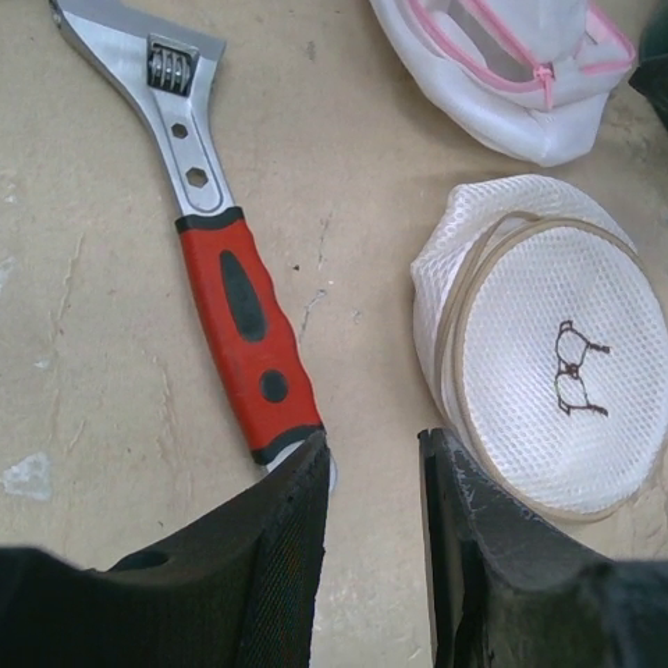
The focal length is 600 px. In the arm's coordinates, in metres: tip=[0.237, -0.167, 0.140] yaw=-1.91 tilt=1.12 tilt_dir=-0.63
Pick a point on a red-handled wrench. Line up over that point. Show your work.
Red-handled wrench: at (157, 59)
Going straight down, the gripper lands at: (240, 449)
Gap right in the picture ≈ -0.051 m
Gap up in the picture ≈ 0.160 m
Picture right, in the arm's axes = (cos(yaw), sin(yaw)) = (cos(-1.91), sin(-1.91)) = (-0.333, -0.943)
Picture up, in the arm's axes = (-sin(yaw), cos(yaw)) = (0.943, -0.333)
Move = gap right × picture right + gap up × picture up = -0.051 × (-0.333, -0.943) + 0.160 × (0.943, -0.333) = (0.168, -0.005) m
Target = tip + move = (0.237, -0.167) + (0.168, -0.005) = (0.405, -0.172) m
Distance to move = √(0.168² + (-0.005)²) = 0.168 m
Lined up before the move (within 0.02 m)? 0.168 ≥ 0.02, so no
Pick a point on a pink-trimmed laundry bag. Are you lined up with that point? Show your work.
Pink-trimmed laundry bag: at (518, 63)
Going straight down, the gripper lands at: (240, 449)
Gap right in the picture ≈ 0.124 m
Gap up in the picture ≈ 0.209 m
Picture right, in the arm's axes = (cos(yaw), sin(yaw)) = (cos(-1.91), sin(-1.91)) = (-0.333, -0.943)
Picture up, in the arm's axes = (-sin(yaw), cos(yaw)) = (0.943, -0.333)
Move = gap right × picture right + gap up × picture up = 0.124 × (-0.333, -0.943) + 0.209 × (0.943, -0.333) = (0.156, -0.187) m
Target = tip + move = (0.237, -0.167) + (0.156, -0.187) = (0.393, -0.354) m
Distance to move = √(0.156² + (-0.187)²) = 0.244 m
Lined up (within 0.02 m)? 0.244 ≥ 0.02, so no
